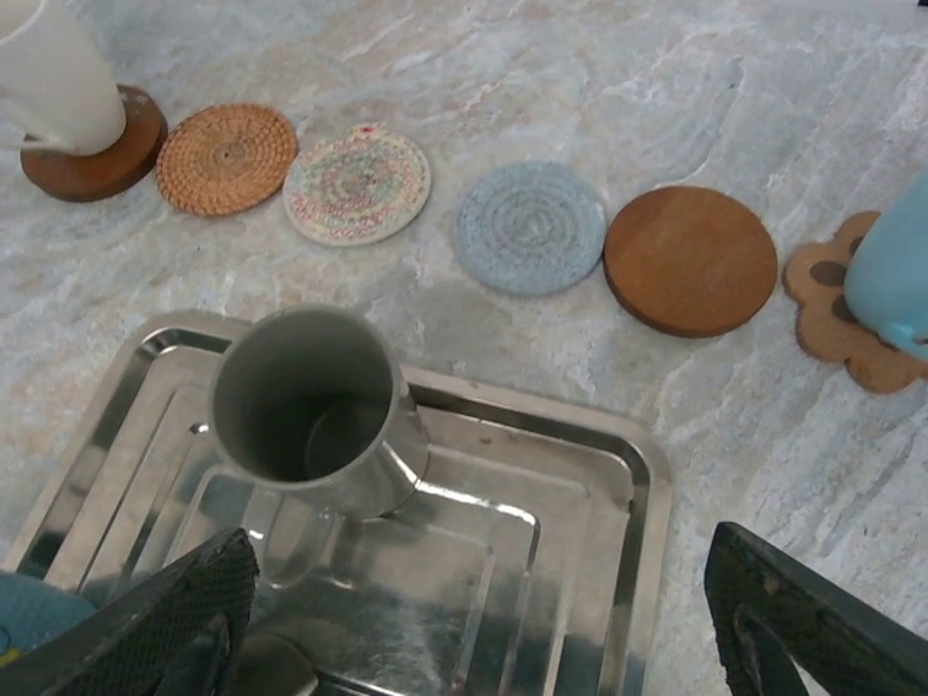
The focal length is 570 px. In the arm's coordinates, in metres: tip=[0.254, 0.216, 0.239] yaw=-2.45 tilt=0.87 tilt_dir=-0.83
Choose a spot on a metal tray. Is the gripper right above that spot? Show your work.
Metal tray: pixel (511, 580)
Spot straight below the gripper: (507, 585)
Gap right in the image ≈ 0.002 m
Gap up in the image ≈ 0.002 m
Image right, in the arm's axes = (cos(yaw), sin(yaw)) = (cos(-2.45), sin(-2.45)) = (-0.770, -0.638)
Image up, in the arm's axes = (-sin(yaw), cos(yaw)) = (0.638, -0.770)
Move = gap right × image right + gap up × image up = 0.002 × (-0.770, -0.638) + 0.002 × (0.638, -0.770) = (0.000, -0.003) m
New position = tip + move = (0.254, 0.216) + (0.000, -0.003) = (0.254, 0.213) m
Distance to move = √(0.000² + (-0.003)²) = 0.003 m
Lined up (within 0.02 m)? 0.003 < 0.02, so yes
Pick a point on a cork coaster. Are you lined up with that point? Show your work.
Cork coaster: pixel (224, 163)
Spot straight below the gripper: (507, 585)
Gap right in the image ≈ -0.205 m
Gap up in the image ≈ 0.293 m
Image right, in the arm's axes = (cos(yaw), sin(yaw)) = (cos(-2.45), sin(-2.45)) = (-0.770, -0.638)
Image up, in the arm's axes = (-sin(yaw), cos(yaw)) = (0.638, -0.770)
Move = gap right × image right + gap up × image up = -0.205 × (-0.770, -0.638) + 0.293 × (0.638, -0.770) = (0.345, -0.095) m
New position = tip + move = (0.254, 0.216) + (0.345, -0.095) = (0.599, 0.121) m
Distance to move = √(0.345² + (-0.095)²) = 0.358 m
Lined up (within 0.02 m)? 0.358 ≥ 0.02, so no
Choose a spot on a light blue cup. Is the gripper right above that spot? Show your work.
Light blue cup: pixel (888, 274)
Spot straight below the gripper: (507, 585)
Gap right in the image ≈ 0.208 m
Gap up in the image ≈ 0.151 m
Image right, in the arm's axes = (cos(yaw), sin(yaw)) = (cos(-2.45), sin(-2.45)) = (-0.770, -0.638)
Image up, in the arm's axes = (-sin(yaw), cos(yaw)) = (0.638, -0.770)
Move = gap right × image right + gap up × image up = 0.208 × (-0.770, -0.638) + 0.151 × (0.638, -0.770) = (-0.064, -0.249) m
New position = tip + move = (0.254, 0.216) + (-0.064, -0.249) = (0.190, -0.033) m
Distance to move = √((-0.064)² + (-0.249)²) = 0.257 m
Lined up (within 0.02 m)? 0.257 ≥ 0.02, so no
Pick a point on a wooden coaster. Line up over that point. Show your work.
Wooden coaster: pixel (688, 257)
Spot straight below the gripper: (507, 585)
Gap right in the image ≈ 0.121 m
Gap up in the image ≈ 0.195 m
Image right, in the arm's axes = (cos(yaw), sin(yaw)) = (cos(-2.45), sin(-2.45)) = (-0.770, -0.638)
Image up, in the arm's axes = (-sin(yaw), cos(yaw)) = (0.638, -0.770)
Move = gap right × image right + gap up × image up = 0.121 × (-0.770, -0.638) + 0.195 × (0.638, -0.770) = (0.031, -0.227) m
New position = tip + move = (0.254, 0.216) + (0.031, -0.227) = (0.285, -0.011) m
Distance to move = √(0.031² + (-0.227)²) = 0.229 m
Lined up before the move (within 0.02 m)? 0.229 ≥ 0.02, so no
